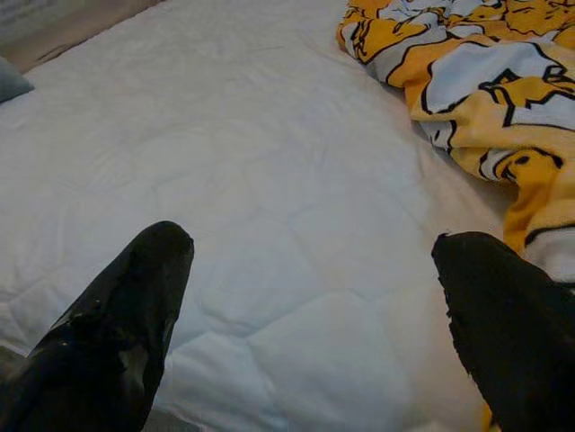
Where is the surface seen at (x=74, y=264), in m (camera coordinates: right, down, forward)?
(-0.223, 0.053, 0.380)

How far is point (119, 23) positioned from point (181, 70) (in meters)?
0.572

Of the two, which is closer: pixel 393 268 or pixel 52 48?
pixel 393 268

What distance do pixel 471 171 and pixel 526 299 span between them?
0.286m

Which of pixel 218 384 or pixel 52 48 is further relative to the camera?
pixel 52 48

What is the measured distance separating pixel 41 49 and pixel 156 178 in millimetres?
782

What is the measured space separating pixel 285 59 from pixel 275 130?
0.243m

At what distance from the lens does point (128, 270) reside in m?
0.076

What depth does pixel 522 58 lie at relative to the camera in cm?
37.1

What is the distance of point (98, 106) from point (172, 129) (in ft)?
0.748

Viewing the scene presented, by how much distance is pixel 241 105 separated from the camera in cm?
54.2

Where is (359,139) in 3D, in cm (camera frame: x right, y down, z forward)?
(8.4, -8.5, 42.0)

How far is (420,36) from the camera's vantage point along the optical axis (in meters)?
0.460

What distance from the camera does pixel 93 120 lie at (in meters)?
0.614

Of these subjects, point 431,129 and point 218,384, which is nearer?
point 218,384

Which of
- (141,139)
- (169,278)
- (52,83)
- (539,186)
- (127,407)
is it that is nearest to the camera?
(127,407)

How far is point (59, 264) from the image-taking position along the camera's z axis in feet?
1.269

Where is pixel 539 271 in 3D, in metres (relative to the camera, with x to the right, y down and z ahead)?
(0.053, 0.012, 0.075)

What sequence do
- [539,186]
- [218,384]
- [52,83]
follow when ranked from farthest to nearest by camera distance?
[52,83], [218,384], [539,186]

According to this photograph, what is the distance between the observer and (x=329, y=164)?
0.398 metres

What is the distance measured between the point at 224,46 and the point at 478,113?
0.604 metres

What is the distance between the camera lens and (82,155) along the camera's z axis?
53.0 centimetres

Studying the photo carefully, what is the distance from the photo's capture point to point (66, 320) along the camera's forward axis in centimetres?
6.3
